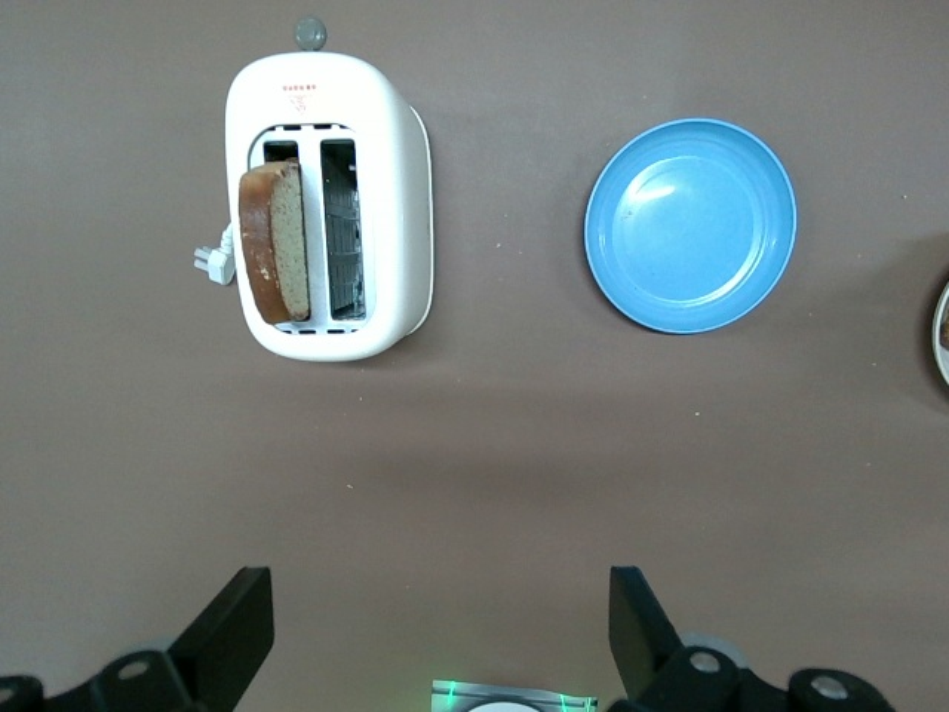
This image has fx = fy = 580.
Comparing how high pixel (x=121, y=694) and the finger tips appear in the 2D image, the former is lower.
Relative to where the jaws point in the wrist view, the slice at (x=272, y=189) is 15.2 cm up.
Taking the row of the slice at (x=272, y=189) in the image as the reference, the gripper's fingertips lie below it.
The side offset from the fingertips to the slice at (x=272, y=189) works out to 11.8 cm left.
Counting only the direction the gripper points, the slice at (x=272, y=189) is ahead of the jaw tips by 20.3 cm.
